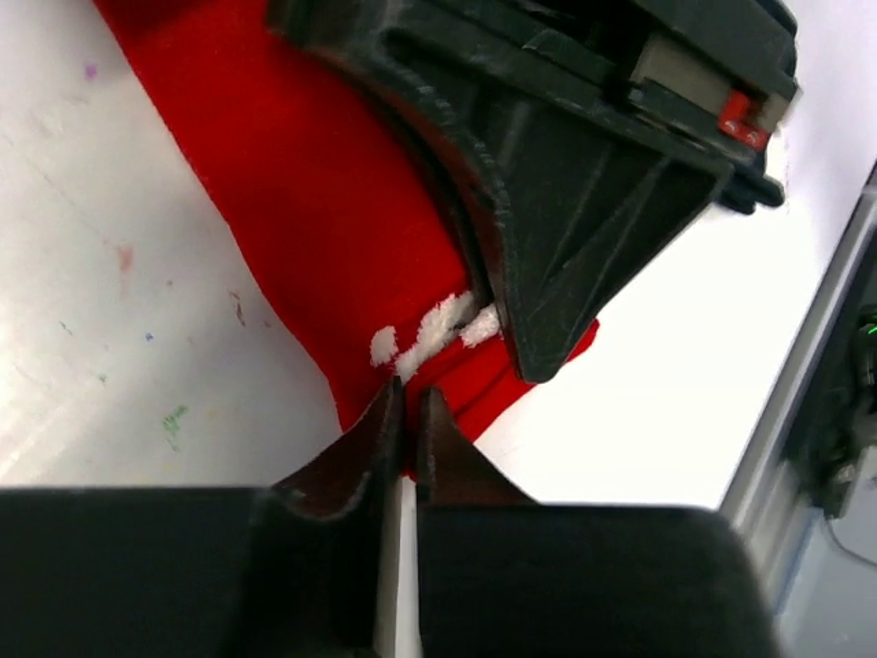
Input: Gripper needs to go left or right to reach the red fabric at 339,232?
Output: Left.
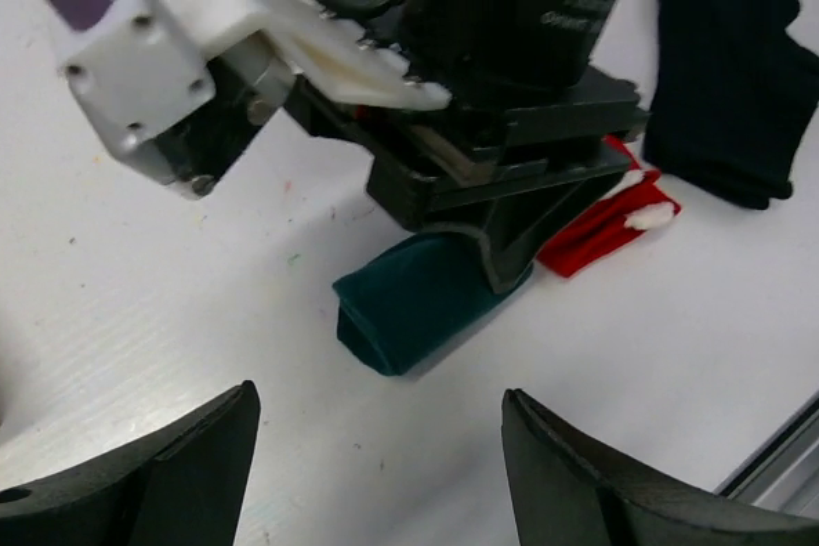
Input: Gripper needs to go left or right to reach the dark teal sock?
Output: Right.
